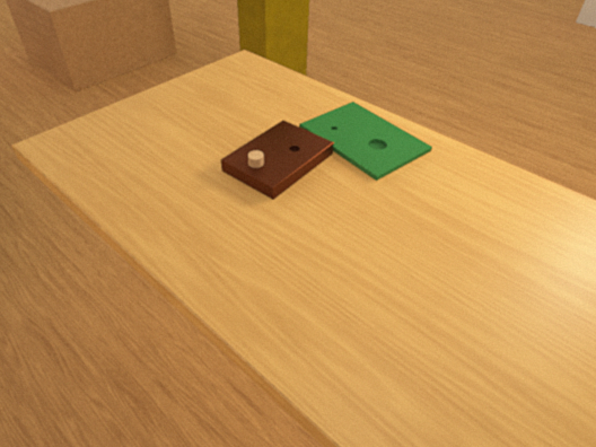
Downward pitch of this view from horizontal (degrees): 44
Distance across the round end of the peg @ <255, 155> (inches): 1
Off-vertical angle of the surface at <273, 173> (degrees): 90
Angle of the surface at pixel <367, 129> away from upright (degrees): 90
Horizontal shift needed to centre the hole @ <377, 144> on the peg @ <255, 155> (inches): 8
